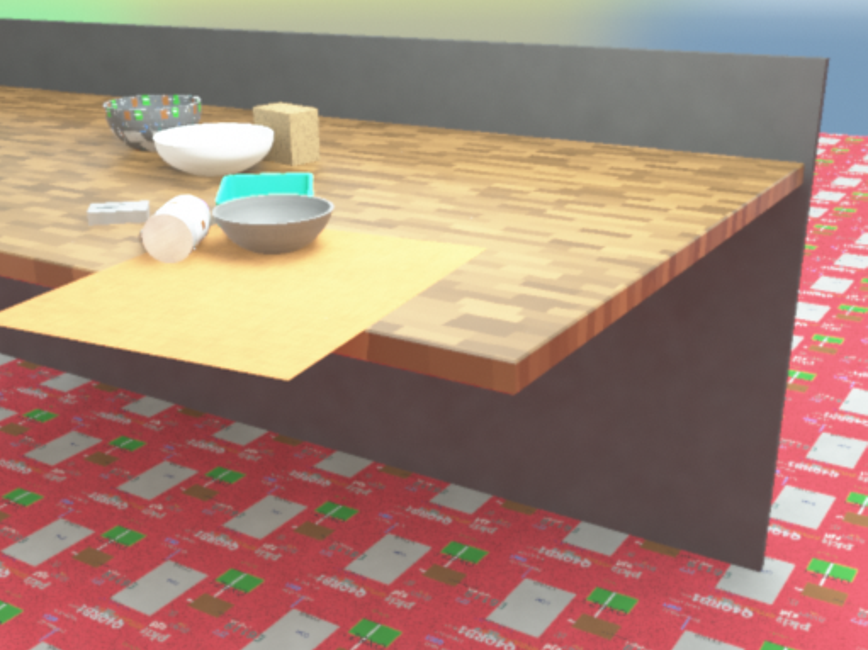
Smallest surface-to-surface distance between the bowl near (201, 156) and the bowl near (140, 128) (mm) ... 57
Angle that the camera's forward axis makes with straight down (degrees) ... 70
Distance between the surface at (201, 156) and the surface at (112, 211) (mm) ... 217
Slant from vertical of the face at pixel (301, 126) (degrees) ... 0
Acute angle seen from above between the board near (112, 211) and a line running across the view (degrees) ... 10
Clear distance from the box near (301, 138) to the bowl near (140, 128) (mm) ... 118
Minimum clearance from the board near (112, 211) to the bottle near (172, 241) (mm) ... 81
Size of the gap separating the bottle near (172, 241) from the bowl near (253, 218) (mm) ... 10
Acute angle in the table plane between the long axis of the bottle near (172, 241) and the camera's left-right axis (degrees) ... 86
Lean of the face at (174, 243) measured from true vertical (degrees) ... 0
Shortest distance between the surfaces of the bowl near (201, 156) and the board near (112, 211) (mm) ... 165
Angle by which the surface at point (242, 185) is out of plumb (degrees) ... 1
